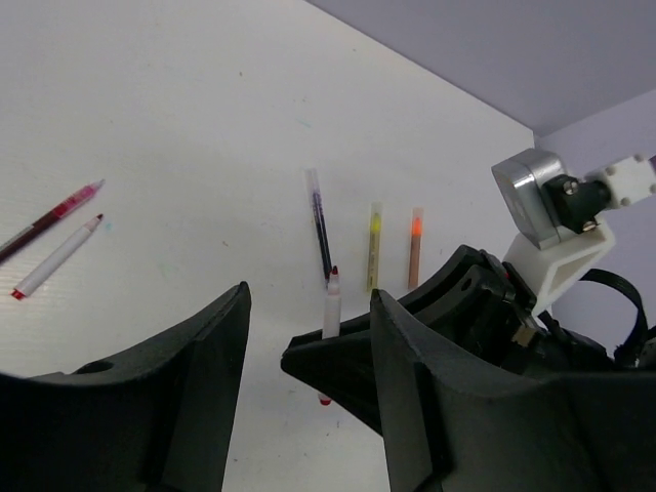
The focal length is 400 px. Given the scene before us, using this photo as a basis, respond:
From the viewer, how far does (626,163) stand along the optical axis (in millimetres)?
160

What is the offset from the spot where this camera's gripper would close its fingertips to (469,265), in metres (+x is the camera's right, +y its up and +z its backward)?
(0.081, 0.009, -0.062)

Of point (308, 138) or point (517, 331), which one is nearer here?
point (517, 331)

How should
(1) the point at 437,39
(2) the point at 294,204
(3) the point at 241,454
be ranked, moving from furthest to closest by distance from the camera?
(1) the point at 437,39 > (2) the point at 294,204 > (3) the point at 241,454

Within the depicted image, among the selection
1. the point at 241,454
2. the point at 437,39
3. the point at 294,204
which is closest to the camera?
the point at 241,454

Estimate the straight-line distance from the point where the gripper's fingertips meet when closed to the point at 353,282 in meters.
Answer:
0.33

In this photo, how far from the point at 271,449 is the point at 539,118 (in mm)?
744

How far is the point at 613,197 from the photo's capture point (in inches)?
6.35

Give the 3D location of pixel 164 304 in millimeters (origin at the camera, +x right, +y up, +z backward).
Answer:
(-144, -50, -356)

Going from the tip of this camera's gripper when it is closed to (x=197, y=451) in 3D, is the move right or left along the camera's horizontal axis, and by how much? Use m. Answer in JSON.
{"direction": "left", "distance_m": 0.023}

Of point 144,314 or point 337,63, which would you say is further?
point 337,63

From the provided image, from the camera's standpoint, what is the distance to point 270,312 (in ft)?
1.35

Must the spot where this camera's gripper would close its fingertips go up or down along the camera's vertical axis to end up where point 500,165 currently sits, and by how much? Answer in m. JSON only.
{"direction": "up", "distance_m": 0.059}

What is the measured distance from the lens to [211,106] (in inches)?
16.42

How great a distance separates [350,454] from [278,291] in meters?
0.19

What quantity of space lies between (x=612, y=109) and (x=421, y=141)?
1.351ft

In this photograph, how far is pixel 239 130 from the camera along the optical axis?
1.411ft

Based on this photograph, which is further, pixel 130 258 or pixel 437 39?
pixel 437 39

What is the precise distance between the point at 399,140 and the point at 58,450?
0.57 metres

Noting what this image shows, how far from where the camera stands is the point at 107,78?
364mm

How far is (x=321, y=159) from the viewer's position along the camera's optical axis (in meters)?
0.48

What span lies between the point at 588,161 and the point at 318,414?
68.6 centimetres

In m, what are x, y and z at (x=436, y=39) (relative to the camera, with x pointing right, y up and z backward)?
(0.160, 0.306, -0.582)

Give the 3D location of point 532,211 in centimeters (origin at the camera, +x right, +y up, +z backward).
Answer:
(9.4, 1.7, -18.1)

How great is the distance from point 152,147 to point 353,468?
390 millimetres

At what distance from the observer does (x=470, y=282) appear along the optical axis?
188mm

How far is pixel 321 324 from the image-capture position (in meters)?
0.44
